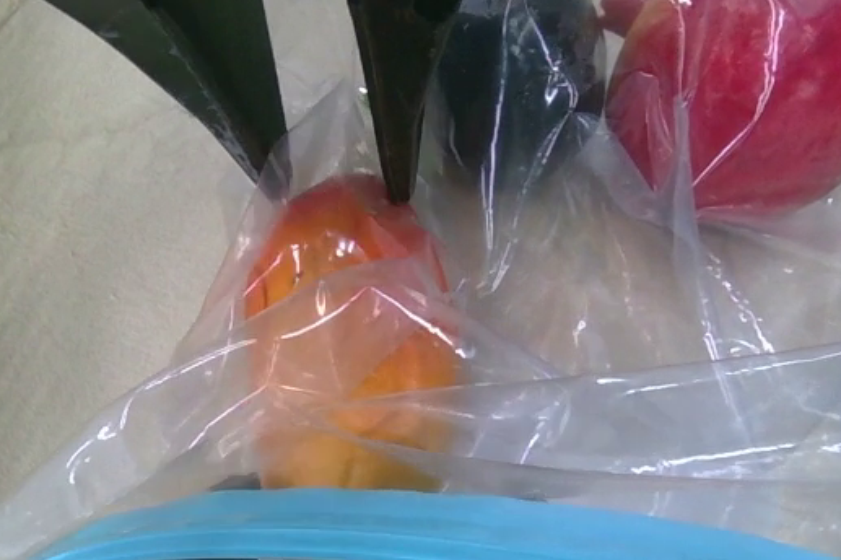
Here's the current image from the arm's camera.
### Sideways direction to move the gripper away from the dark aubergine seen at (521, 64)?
left

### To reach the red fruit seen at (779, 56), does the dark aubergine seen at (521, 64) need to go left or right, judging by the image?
right

